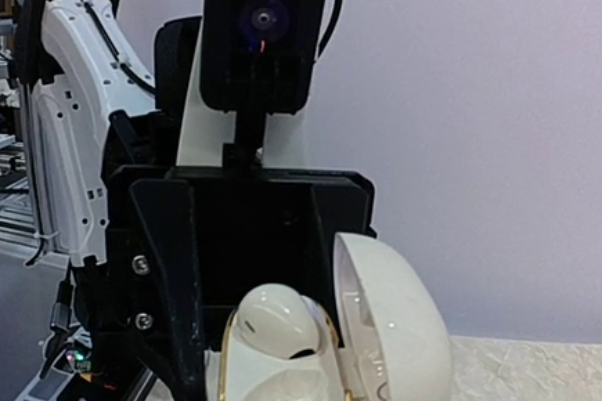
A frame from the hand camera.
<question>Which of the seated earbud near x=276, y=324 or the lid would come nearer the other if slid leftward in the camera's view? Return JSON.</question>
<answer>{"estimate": "the lid"}</answer>
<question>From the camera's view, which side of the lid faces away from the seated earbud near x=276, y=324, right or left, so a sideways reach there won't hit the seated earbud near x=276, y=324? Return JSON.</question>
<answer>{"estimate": "right"}</answer>
